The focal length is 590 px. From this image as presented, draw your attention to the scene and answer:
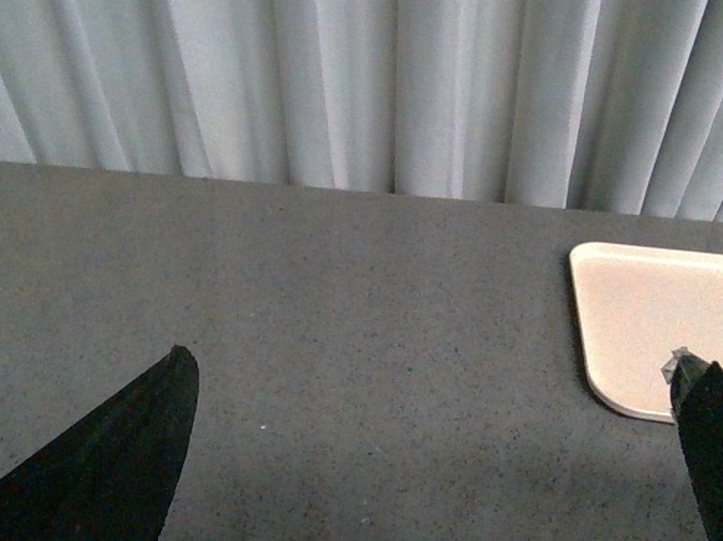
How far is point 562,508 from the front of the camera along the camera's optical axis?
349 mm

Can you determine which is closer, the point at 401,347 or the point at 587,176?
the point at 401,347

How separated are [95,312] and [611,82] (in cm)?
55.2

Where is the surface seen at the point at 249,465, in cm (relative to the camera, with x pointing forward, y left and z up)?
(37.5, 7.0, -12.3)

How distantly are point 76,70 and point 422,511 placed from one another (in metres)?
0.606

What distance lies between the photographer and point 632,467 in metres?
0.372

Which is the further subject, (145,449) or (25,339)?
(25,339)

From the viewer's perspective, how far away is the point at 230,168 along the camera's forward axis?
2.387 ft

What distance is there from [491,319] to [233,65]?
0.409m

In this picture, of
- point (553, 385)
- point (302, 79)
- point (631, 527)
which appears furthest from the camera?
point (302, 79)

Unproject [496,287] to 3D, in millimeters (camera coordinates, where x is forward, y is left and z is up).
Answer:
(540, -126, -15)

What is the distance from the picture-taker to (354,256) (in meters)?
0.586

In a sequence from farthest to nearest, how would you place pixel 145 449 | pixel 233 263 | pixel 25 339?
pixel 233 263 > pixel 25 339 > pixel 145 449

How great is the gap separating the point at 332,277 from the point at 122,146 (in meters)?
0.368

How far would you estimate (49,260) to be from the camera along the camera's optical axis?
1.907ft

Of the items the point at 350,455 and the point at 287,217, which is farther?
the point at 287,217

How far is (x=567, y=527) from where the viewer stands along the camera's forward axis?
33.9 cm

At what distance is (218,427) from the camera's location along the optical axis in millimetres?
401

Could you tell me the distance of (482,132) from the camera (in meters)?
0.659

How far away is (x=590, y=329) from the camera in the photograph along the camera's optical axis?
48.3 cm

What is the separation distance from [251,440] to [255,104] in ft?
1.421

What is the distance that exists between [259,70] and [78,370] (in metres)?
0.383

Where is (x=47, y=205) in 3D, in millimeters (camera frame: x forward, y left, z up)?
(685, 367, 76)
